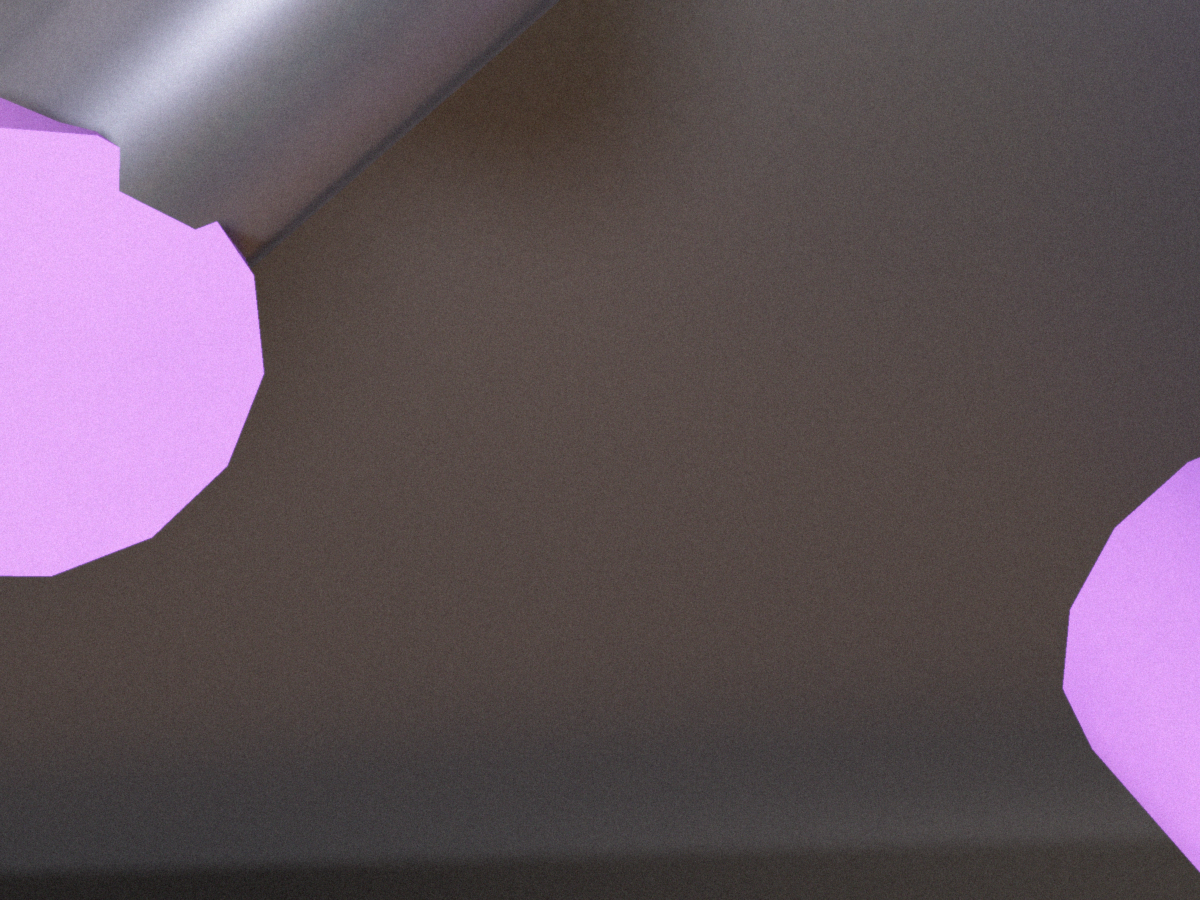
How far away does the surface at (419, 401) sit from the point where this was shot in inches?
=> 21.3 inches
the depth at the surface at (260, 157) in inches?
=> 11.9 inches
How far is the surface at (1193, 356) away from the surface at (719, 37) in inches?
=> 4.8 inches
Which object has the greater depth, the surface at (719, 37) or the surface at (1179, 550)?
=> the surface at (719, 37)
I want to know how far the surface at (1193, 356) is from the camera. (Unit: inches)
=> 19.3 inches
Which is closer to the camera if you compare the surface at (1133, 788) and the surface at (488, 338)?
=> the surface at (1133, 788)
